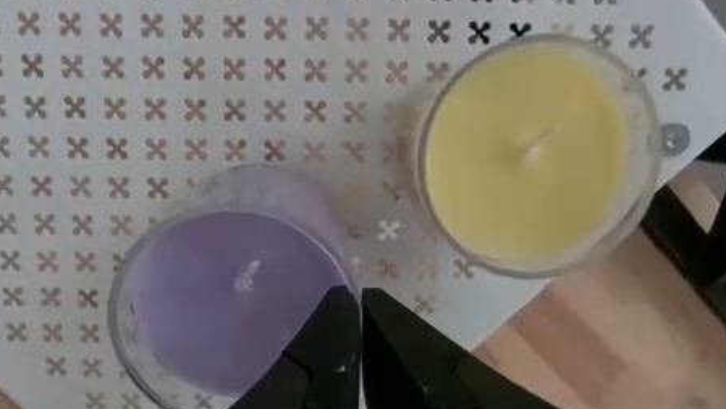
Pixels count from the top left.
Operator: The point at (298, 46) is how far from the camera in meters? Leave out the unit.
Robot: 0.141
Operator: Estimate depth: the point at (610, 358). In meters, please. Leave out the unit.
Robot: 0.343
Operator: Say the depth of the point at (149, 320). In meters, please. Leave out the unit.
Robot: 0.105
